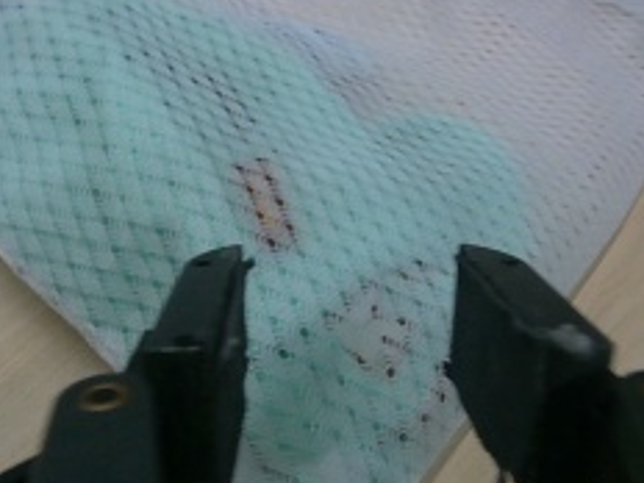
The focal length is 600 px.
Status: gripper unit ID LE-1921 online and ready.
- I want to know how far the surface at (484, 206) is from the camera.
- 20.4 cm
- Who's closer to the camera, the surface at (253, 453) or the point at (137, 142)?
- the surface at (253, 453)
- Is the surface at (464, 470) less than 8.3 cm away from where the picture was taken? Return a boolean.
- false
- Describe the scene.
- A piece of pale mesh fabric with large mint-green areas lies on a light wooden surface. Two black gripper fingers reach in from the bottom of the view, one on each side. The picture is somewhat blurry.
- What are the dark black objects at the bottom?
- They are the fingers of a gripper.
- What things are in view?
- Mesh fabric, black gripper fingers, wooden surface
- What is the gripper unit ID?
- LE-1921
